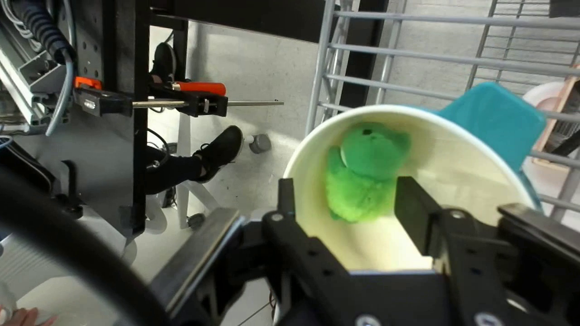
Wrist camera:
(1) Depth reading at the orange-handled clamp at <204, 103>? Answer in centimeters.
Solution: Somewhere near 35.4 cm.
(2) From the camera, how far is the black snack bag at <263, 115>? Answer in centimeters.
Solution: I don't see a black snack bag.
